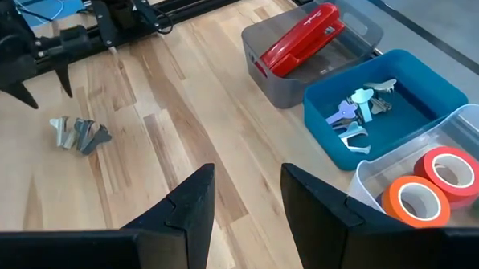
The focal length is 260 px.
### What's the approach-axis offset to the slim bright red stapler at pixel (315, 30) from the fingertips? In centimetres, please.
35.9 centimetres

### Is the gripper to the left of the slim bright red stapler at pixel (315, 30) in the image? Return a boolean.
true

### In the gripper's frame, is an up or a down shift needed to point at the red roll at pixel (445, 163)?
down

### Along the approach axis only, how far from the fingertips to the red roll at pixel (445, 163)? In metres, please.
0.186 metres

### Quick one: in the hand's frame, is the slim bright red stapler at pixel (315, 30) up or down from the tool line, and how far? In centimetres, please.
5.6 centimetres up

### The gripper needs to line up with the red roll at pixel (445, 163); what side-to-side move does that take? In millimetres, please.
259 millimetres right

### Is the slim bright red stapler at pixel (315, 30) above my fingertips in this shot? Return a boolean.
true

